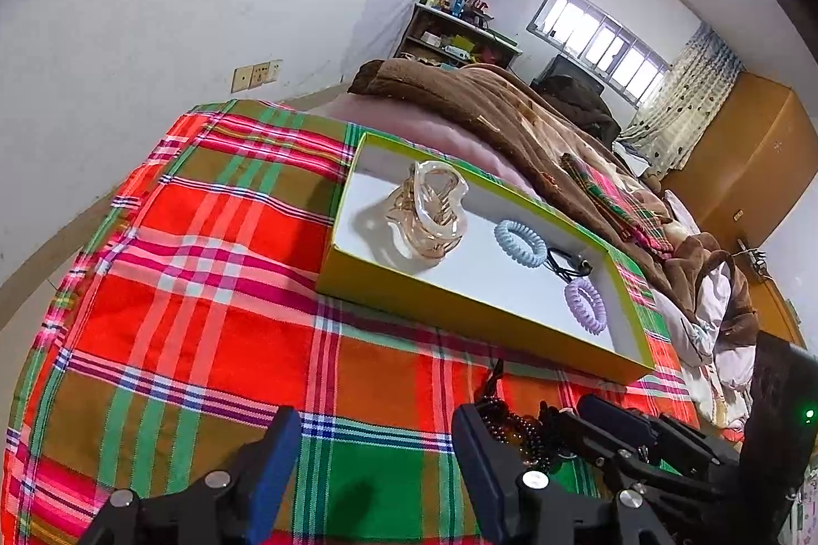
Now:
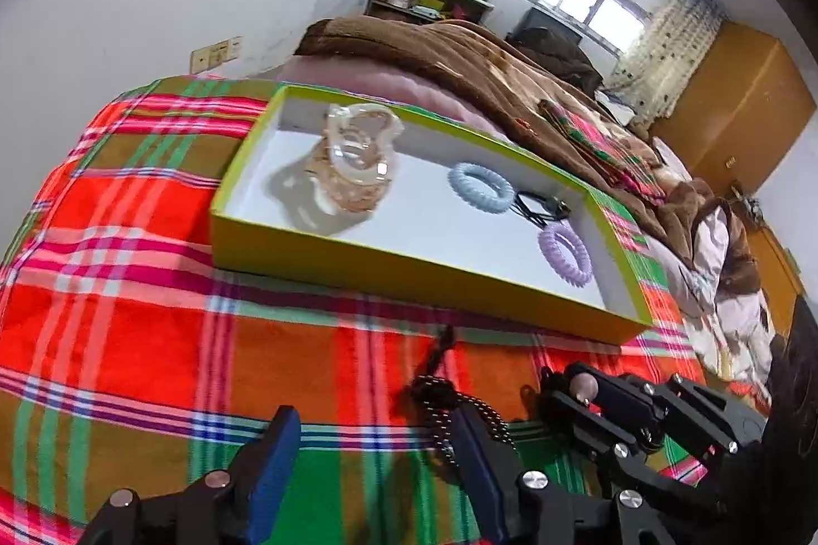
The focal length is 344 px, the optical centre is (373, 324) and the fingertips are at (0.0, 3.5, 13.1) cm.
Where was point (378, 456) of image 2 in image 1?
[450, 457]
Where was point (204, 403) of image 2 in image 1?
[313, 406]
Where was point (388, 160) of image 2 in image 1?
[459, 218]
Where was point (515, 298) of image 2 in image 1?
[548, 339]
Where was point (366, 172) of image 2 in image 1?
[445, 228]
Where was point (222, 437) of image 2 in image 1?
[329, 435]
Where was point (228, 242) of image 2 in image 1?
[339, 273]
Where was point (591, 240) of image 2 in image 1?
[607, 294]
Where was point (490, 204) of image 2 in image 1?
[528, 259]
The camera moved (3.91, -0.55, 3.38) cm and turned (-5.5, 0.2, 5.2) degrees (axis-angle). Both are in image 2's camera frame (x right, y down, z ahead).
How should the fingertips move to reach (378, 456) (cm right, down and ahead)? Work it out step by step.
Match in image 1: (450, 457)
Lens distortion: too large to triangulate
Depth by eye ≈ 12.7 cm
Right of the camera ≈ 0.2 cm
Down from the camera ≈ 5.1 cm
From the fingertips = (right, down, depth) − fingertips = (0.2, 5.1, 12.7) − (0.0, 3.5, 13.1) = (0.2, 1.6, -0.4) cm
If I closed now, would that point be between the fingertips? maybe
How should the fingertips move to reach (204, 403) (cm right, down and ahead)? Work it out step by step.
Match in image 1: (313, 406)
Lens distortion: too large to triangulate
Depth by eye ≈ 11.5 cm
Right of the camera ≈ -6.3 cm
Down from the camera ≈ 2.9 cm
From the fingertips = (right, down, depth) − fingertips = (-6.3, 2.9, 11.5) − (0.0, 3.5, 13.1) = (-6.3, -0.6, -1.6) cm
If I closed now, would that point be between the fingertips? no
